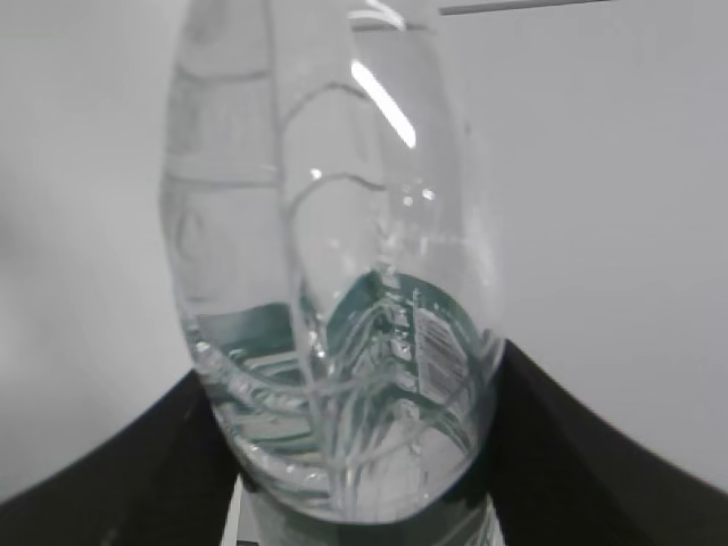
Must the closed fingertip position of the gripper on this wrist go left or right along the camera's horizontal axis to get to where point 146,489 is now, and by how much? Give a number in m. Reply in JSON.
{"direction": "left", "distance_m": 0.026}

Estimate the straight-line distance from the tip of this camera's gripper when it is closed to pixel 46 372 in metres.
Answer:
0.15

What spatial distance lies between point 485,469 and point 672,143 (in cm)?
37.3

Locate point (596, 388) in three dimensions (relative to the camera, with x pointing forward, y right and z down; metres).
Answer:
(0.366, 0.149, 0.088)

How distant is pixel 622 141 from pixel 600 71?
59mm

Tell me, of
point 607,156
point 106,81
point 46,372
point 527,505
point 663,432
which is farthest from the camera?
point 607,156

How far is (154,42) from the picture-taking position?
11.20 inches

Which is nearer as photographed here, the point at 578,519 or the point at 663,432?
the point at 578,519

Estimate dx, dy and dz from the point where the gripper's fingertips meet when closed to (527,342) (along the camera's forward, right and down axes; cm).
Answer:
(25.4, 10.8, 3.5)

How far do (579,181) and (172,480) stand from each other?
38.0 cm

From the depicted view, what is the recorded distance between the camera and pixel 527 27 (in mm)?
439

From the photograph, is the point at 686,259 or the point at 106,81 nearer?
the point at 106,81

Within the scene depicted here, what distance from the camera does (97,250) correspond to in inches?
9.45

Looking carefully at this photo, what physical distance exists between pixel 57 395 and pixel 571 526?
0.21m

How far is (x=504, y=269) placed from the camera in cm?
39.2

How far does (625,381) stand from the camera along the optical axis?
1.198 ft

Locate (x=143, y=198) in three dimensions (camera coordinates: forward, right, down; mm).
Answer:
(273, -108, -26)

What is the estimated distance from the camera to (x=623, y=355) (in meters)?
0.37

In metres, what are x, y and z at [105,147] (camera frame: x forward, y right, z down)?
(0.247, -0.115, -0.046)

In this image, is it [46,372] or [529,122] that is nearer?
[46,372]

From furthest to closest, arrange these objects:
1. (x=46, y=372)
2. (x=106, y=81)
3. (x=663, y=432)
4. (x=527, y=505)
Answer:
(x=663, y=432) → (x=106, y=81) → (x=46, y=372) → (x=527, y=505)

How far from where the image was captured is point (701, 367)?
362 mm

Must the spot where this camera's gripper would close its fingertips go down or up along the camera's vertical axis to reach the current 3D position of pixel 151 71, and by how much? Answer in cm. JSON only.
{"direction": "up", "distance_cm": 11.7}

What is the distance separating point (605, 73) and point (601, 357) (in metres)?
0.21

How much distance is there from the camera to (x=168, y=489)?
72 millimetres

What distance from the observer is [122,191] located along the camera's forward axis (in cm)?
25.7

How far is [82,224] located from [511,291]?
26.9 cm
